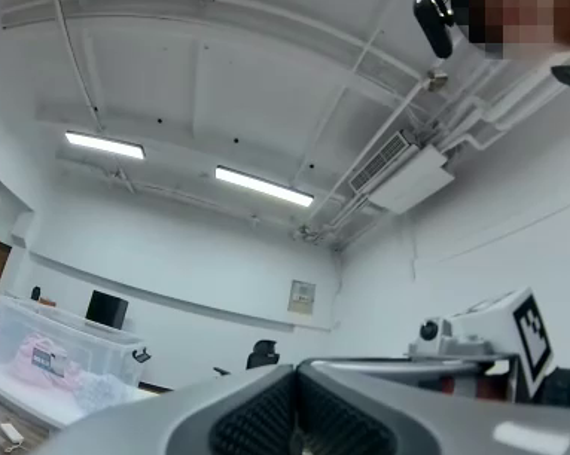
Prompt: please estimate depth for pixel (219,152)
Response: It's roughly 2.81 metres from the lens.

Prompt: Give the depth of pixel (110,312) relative to the camera.
Response: Around 2.38 metres.

Prompt: What's the distance from my viewpoint to pixel (177,336)?
Response: Maybe 2.95 metres.

Prompt: What depth does the camera see pixel (392,165) at?
Response: Pixel (392,165) sits about 2.06 metres away.

Prompt: Give me the range from the camera to pixel (148,223).
Response: Close to 3.46 metres.

Prompt: Checking: how far is pixel (109,140) from my camera right now?
Response: 2.22 metres, roughly.

Prompt: What depth would a depth sensor at the camera report for pixel (247,153)?
Response: Roughly 2.94 metres.

